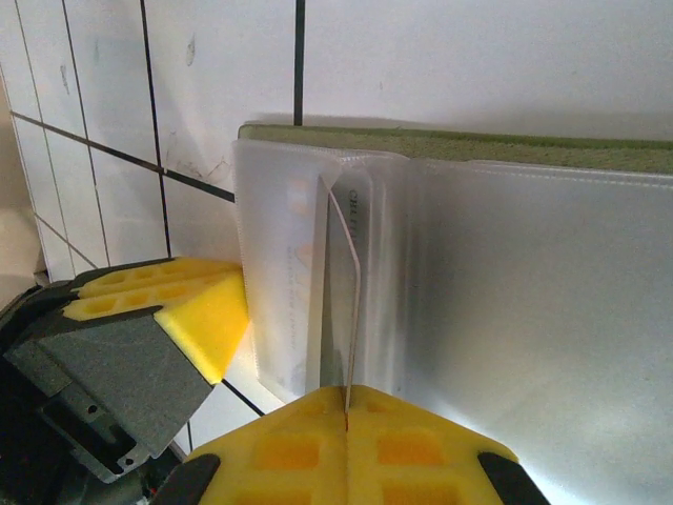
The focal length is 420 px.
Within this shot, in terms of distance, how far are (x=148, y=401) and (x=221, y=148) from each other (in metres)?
0.094

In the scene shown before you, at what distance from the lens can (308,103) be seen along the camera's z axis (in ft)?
0.401

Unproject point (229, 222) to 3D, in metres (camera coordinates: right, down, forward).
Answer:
(-0.043, -0.014, 0.169)

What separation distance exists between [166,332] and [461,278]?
9.4 centimetres

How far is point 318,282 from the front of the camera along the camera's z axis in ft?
0.385

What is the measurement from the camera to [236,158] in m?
0.140

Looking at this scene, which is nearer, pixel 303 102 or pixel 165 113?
pixel 303 102

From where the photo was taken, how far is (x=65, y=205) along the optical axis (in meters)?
0.336

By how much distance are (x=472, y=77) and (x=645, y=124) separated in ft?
0.109

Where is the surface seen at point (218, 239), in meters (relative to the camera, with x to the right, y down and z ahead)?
(-0.051, -0.008, 0.179)

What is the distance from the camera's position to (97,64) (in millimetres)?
221

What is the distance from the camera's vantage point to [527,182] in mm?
75

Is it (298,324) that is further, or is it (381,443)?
(298,324)

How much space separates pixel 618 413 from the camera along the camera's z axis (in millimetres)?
74

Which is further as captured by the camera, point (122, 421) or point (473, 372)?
point (122, 421)

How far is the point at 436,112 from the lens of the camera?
95 millimetres

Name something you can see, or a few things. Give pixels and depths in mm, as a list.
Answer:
- card holder [305,210]: 117 mm

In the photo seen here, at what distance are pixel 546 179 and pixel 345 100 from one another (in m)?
0.060
